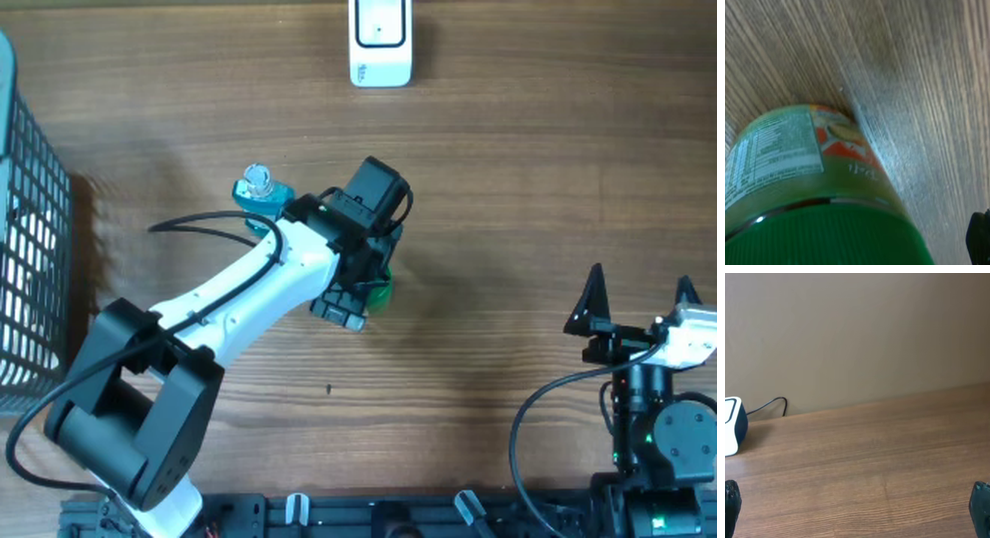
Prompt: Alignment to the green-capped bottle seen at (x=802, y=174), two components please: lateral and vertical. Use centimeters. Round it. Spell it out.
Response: one centimetre left / three centimetres up

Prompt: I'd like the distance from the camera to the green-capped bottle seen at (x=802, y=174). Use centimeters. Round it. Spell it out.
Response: seven centimetres

